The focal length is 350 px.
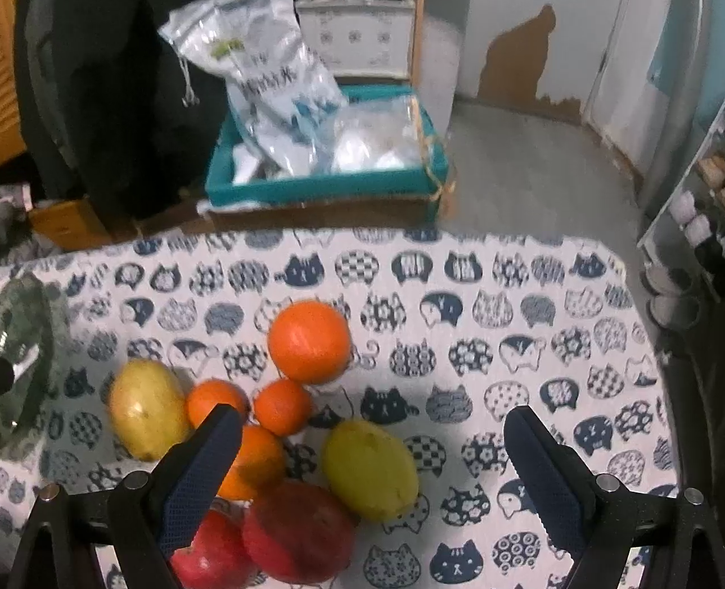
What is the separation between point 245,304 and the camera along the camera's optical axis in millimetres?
318

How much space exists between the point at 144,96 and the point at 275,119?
0.930 ft

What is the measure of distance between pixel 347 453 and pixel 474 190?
966 millimetres

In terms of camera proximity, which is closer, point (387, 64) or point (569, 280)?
point (569, 280)

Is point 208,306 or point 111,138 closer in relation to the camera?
point 208,306

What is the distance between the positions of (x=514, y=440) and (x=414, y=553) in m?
0.18

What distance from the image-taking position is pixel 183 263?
331 millimetres

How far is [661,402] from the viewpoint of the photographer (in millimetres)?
227

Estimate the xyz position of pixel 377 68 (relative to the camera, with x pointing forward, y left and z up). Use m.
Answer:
(0.584, -0.025, 0.451)

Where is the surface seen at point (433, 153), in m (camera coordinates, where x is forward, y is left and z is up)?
(0.454, -0.099, 0.200)

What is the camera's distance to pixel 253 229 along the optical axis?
1.662ft

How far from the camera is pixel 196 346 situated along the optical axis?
29.1 cm

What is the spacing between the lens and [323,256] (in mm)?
332

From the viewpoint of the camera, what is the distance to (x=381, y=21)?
49.7 centimetres

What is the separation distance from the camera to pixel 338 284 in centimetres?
32.6

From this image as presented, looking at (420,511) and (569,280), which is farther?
(569,280)

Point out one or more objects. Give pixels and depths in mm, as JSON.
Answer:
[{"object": "green mango", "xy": [371, 470], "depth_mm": 193}]

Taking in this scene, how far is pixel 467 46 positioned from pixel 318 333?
148.8 cm
